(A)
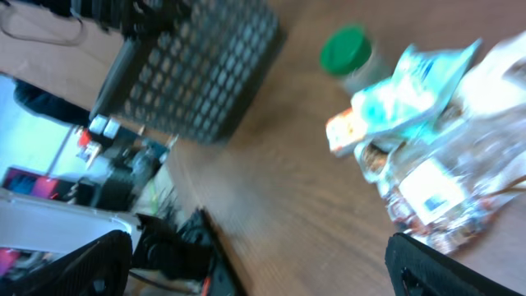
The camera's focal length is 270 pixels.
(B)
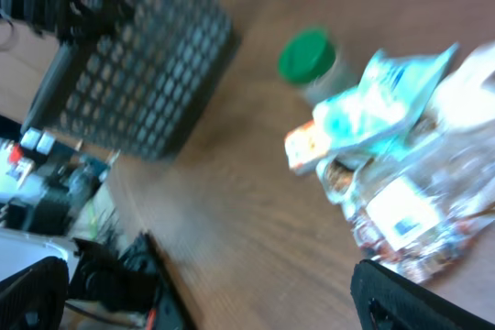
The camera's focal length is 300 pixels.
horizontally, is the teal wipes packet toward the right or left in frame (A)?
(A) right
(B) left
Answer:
A
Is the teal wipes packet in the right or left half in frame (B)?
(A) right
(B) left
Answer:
A
